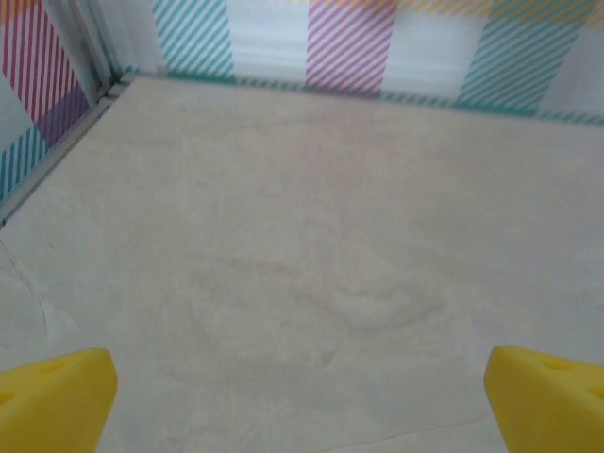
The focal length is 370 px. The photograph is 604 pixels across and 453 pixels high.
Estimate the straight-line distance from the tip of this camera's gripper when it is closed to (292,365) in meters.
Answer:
0.132

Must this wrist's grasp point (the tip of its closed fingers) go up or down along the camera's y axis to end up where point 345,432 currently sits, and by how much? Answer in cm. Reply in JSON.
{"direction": "down", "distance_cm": 7.3}

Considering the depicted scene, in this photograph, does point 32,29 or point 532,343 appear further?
point 32,29

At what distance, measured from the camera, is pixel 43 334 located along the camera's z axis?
225 mm

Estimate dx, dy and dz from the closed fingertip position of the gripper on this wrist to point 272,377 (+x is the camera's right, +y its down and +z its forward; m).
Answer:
(-0.015, 0.050, 0.119)

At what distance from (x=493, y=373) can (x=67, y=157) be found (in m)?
0.367

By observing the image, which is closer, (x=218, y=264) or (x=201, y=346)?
(x=201, y=346)

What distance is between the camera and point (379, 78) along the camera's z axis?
42.0 cm

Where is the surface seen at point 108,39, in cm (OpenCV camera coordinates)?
(-22.6, -22.6, 43.9)

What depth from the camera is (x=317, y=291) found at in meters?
0.248

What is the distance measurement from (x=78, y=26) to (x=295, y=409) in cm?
45.7

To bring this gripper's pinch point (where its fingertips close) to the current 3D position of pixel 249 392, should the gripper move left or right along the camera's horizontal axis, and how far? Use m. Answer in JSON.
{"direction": "left", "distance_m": 0.027}

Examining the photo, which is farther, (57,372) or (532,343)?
(532,343)

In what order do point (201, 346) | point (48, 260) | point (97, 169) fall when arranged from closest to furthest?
point (201, 346) → point (48, 260) → point (97, 169)

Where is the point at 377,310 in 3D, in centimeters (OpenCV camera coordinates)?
(5.3, 5.3, 24.0)

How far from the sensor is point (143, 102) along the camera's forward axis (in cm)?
39.1

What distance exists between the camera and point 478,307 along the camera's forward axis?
24.2cm

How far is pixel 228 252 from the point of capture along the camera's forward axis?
0.878 feet

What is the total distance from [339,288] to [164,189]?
0.548ft

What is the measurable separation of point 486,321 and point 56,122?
46.8 cm

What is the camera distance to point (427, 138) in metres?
0.359

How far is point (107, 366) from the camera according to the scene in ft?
0.296

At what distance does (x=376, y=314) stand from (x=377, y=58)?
29.6 cm

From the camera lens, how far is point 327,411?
7.89 inches

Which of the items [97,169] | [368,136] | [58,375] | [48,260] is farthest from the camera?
[368,136]

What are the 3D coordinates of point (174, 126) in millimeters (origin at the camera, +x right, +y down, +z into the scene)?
(-121, -100, 365)

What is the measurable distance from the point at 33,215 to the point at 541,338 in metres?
0.372
